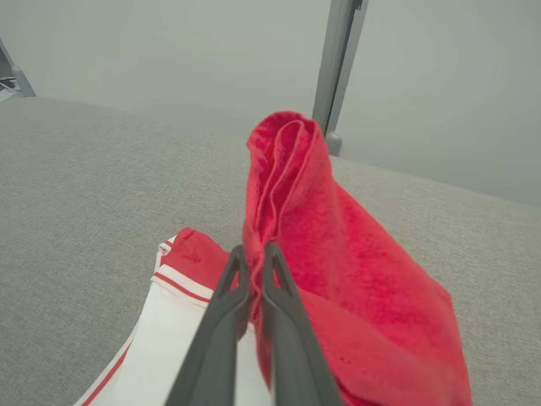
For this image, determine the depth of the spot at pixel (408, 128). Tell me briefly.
I'd say 23.9 inches.
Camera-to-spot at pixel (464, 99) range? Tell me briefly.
The camera is 21.2 inches from the spot at pixel (464, 99).
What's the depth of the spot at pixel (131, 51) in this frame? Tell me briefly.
Roughly 27.9 inches from the viewpoint.
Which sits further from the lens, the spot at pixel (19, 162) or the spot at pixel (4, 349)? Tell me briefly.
The spot at pixel (19, 162), by depth.
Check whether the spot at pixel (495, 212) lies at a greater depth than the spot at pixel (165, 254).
yes
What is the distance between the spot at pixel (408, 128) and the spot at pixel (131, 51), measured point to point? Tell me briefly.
That's roughly 26.4 inches.
